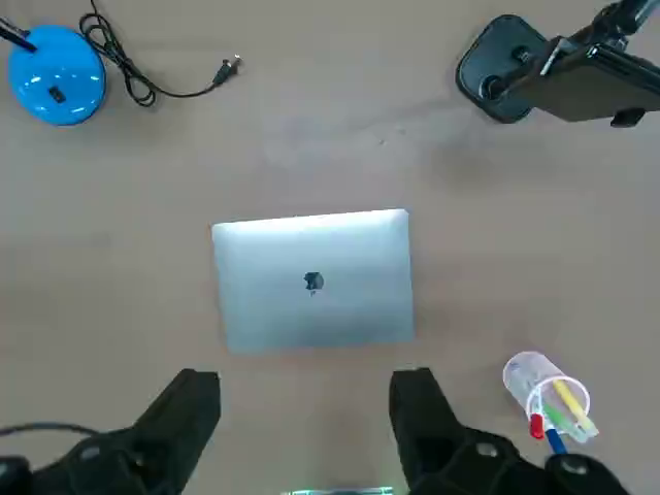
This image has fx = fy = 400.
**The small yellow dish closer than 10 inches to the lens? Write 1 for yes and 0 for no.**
I don't see a small yellow dish.

**How far away does point (545,112) sit from the point where this was shot?**
23.4 inches

**Please report the distance between the lens and point (98,159).**
24.2 inches

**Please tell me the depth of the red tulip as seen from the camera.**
There isn't a red tulip in this view.

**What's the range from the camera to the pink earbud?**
I'd need a view that shows the pink earbud, and this one doesn't.

**What is the distance between point (263,267) and the silver laptop at (311,277), measured point to point?**
3.1 inches

